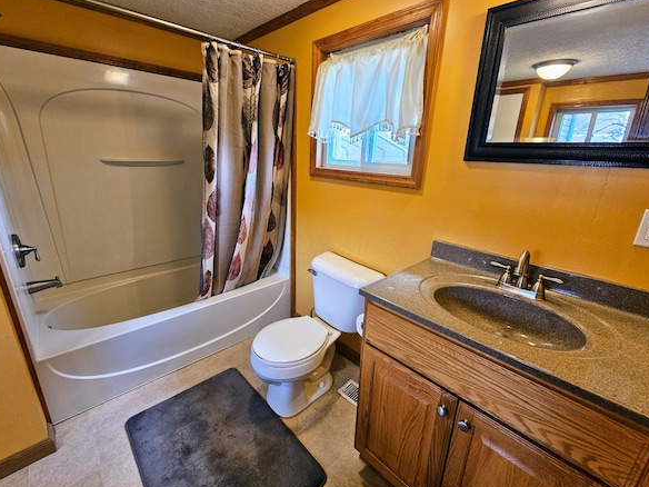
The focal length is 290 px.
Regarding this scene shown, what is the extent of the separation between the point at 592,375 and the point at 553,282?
1.63ft

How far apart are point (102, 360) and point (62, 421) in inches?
12.9

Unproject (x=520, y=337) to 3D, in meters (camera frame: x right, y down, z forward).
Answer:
(0.71, 0.34, 1.06)

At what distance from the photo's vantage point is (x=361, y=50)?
151cm

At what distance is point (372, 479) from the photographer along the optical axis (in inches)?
50.5

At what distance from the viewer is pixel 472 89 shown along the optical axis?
116 centimetres

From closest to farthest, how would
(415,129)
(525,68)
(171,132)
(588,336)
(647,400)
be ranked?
(647,400) < (588,336) < (525,68) < (415,129) < (171,132)

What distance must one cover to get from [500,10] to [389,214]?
2.90 feet

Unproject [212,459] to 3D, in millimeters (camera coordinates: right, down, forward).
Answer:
(-508, 982, 1337)

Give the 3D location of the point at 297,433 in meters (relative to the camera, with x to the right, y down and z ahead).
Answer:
(-0.14, 0.95, 1.48)

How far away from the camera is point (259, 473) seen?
4.23ft

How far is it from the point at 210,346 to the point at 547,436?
71.2 inches

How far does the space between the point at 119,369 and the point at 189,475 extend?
0.70 m

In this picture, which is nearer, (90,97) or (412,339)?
(412,339)

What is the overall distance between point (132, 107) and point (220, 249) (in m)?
1.18

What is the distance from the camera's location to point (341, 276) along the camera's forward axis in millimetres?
1589

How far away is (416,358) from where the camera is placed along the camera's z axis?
956 mm

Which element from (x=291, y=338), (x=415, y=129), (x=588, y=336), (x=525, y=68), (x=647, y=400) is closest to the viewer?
(x=647, y=400)

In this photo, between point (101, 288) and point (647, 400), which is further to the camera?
point (101, 288)

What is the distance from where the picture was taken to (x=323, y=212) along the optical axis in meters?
1.90

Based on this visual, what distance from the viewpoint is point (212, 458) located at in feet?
4.40

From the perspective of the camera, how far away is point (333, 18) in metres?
1.57

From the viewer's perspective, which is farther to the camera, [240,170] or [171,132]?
[171,132]
